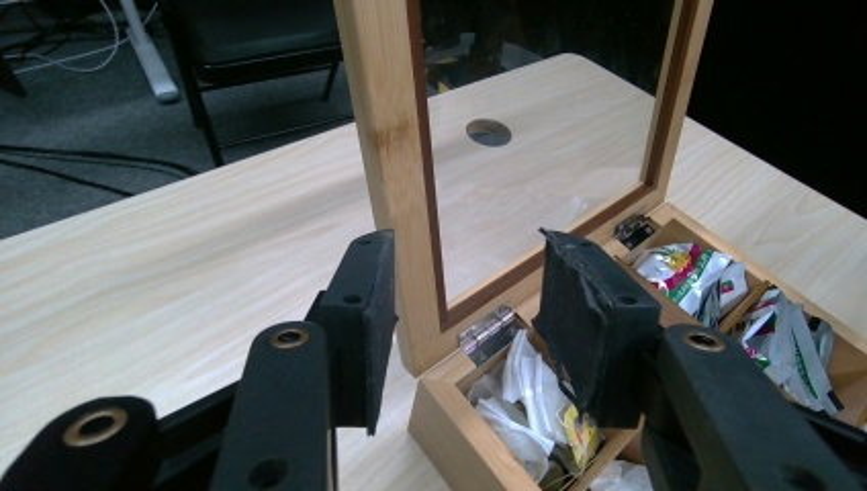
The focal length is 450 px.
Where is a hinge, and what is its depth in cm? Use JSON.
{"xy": [489, 334], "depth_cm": 23.3}
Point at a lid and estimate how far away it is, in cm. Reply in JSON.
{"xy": [518, 131], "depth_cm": 20.0}
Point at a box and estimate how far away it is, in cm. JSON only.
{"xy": [555, 113], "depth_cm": 21.4}
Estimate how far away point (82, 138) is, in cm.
130.1
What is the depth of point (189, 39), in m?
0.948
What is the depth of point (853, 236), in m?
0.433
